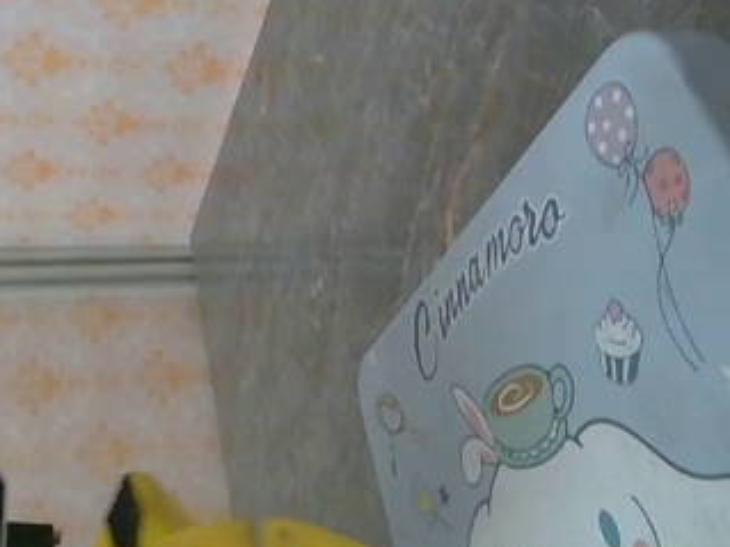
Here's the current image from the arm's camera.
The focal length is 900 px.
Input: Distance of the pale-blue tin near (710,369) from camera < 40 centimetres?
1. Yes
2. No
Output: 1
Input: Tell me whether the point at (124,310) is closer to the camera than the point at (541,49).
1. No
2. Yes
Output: 1
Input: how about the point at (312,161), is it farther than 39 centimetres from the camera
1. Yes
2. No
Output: 1
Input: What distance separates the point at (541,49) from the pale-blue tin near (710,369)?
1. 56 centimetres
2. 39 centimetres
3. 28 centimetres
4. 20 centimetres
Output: 4
